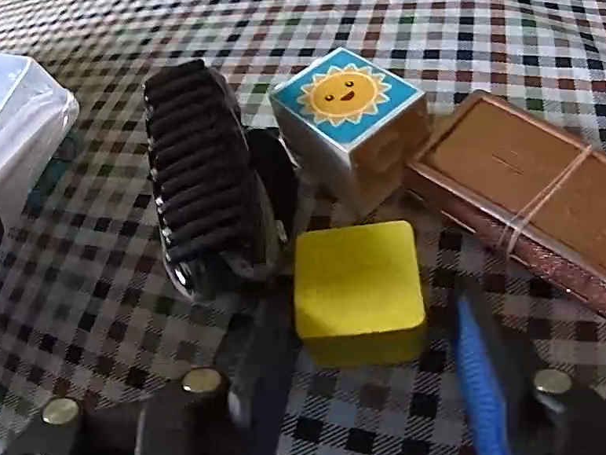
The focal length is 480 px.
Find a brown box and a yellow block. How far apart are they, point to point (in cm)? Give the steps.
Brown box: at (578, 217), depth ≈ 12.0 cm
Yellow block: at (355, 284), depth ≈ 10.8 cm
Offset in the image plane ≈ 6.0 cm
Depth offset = 12.0 − 10.8 = 1.2 cm
Total distance = √(offset in the image plane² + depth offset²) = √(6.0² + 1.2²) = 6.1 cm
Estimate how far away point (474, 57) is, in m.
0.19
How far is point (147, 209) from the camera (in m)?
0.16
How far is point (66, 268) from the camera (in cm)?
14.6
